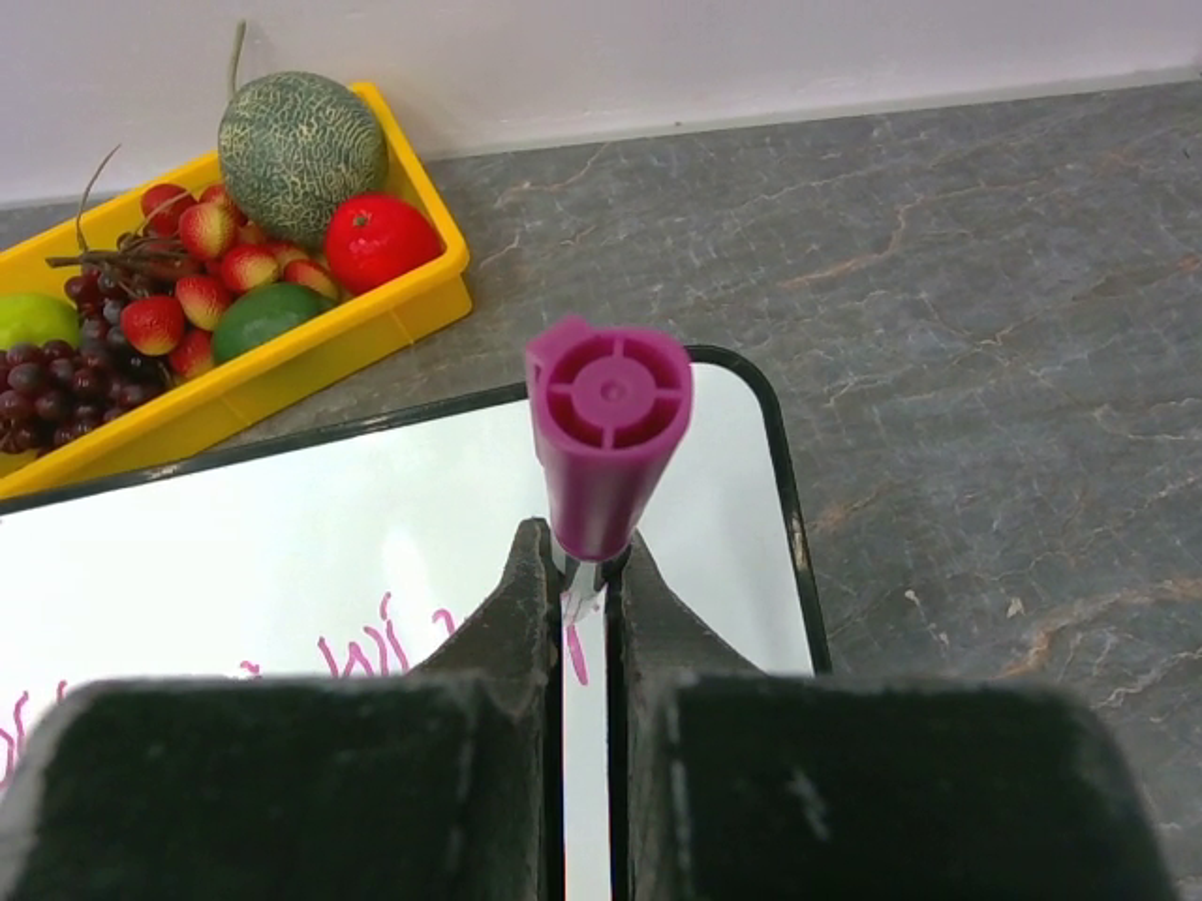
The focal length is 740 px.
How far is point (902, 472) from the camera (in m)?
0.405
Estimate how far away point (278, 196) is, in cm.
50.7
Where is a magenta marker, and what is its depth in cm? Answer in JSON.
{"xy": [611, 389], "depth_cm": 6.3}
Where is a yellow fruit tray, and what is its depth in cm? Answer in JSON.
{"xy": [211, 408], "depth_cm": 47.6}
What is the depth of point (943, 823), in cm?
3.1
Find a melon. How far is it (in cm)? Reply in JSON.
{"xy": [303, 145], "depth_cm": 49.4}
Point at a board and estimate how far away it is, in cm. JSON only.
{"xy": [327, 552], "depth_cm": 25.0}
